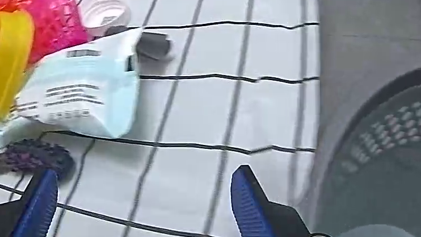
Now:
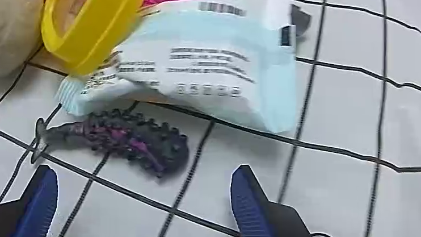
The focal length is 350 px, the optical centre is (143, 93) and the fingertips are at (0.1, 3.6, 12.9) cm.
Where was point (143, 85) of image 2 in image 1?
[31, 119]
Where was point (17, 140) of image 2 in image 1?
out of view
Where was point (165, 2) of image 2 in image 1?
[48, 55]
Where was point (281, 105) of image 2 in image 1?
[122, 117]
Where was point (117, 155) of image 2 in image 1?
[29, 172]
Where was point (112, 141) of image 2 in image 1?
[20, 162]
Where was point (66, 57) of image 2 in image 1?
out of view
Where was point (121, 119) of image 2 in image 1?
[26, 146]
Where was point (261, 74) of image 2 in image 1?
[109, 96]
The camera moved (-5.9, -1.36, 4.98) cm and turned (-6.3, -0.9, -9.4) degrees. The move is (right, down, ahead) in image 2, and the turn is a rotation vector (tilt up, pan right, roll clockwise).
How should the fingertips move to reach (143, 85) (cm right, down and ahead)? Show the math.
Match in image 1: (31, 119)
Lens distortion: small
With the camera's turn undone = (31, 119) rotated by (6.3, 0.9, 9.4) degrees = (37, 62)
Disparity in x = 37 − 143 = -106 px
Pixels from centre = 37 − 143 = -106 px
Depth = (focal length × move right − pixels from centre × move ahead) ÷ disparity = (350 × (-5.9) − (-106) × 4.98) ÷ (-106) = (-2065 − (-527.88)) ÷ (-106) = -1537.12 ÷ (-106) = 14.5 cm
Right of the camera = (x − centre x) × depth ÷ focal length = (143 − 143) × 14.5 ÷ 350 = 0.0 cm
Down from the camera = (y − centre y) × depth ÷ focal length = (85 − 93) × 14.5 ÷ 350 = -0.3 cm
From the fingertips = (right, down, depth) − fingertips = (0.0, -0.3, 14.5) − (0.1, 3.6, 12.9) = (-0.1, -3.9, 1.6) cm
Between the fingers? no
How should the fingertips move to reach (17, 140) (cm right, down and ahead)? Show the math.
Match in image 1: out of view, so can't triangulate
Estimated depth ≈ 17.2 cm
Right of the camera ≈ -6.6 cm
Down from the camera ≈ 2.4 cm
From the fingertips = (right, down, depth) − fingertips = (-6.6, 2.4, 17.2) − (0.1, 3.6, 12.9) = (-6.7, -1.2, 4.3) cm
Between the fingers? no
